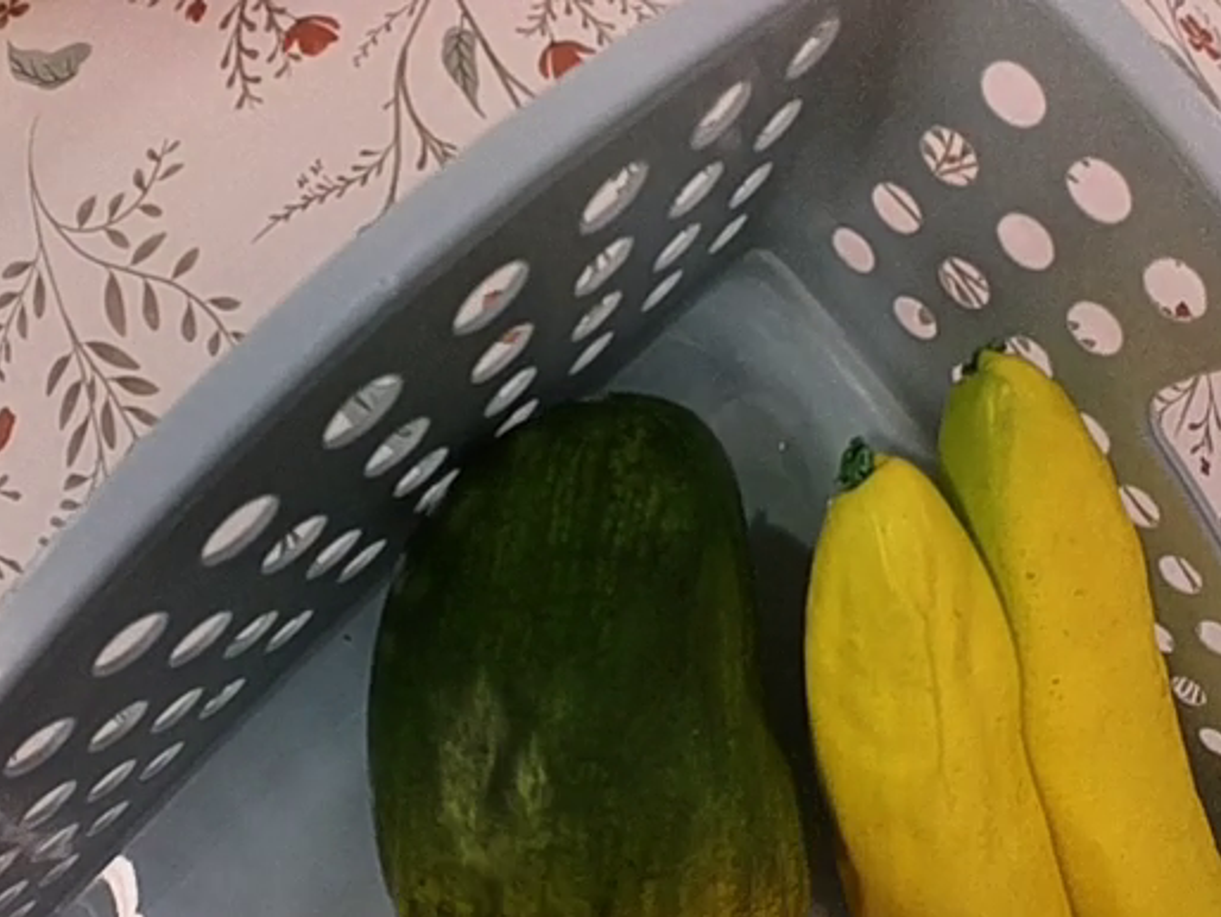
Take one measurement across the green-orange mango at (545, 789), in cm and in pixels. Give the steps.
True span ≈ 5.2 cm
Opposite edges: (374, 823), (778, 745)
Span in pixels = sqrt((778 - 374)^2 + (823 - 745)^2) = 411 px
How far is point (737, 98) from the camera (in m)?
0.069
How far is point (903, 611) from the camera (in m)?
0.092
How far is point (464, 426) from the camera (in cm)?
9.6
